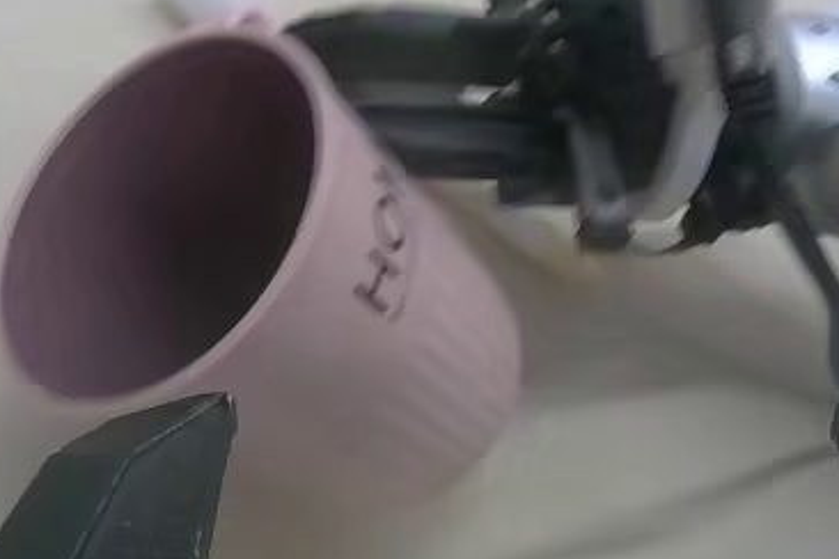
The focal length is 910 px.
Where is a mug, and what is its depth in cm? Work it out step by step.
Pixel: (395, 360)
Opposite edges: (79, 111), (398, 495)
Span in the image = sqrt((398 - 79)**2 + (495 - 111)**2) = 499 px
True span ~ 10.8 cm
Distance = focal length * true span / span in the image = 910 * 10.8 / 499 = 19.7 cm
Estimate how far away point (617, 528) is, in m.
0.268
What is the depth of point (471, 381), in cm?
20.7
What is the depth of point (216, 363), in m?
0.155
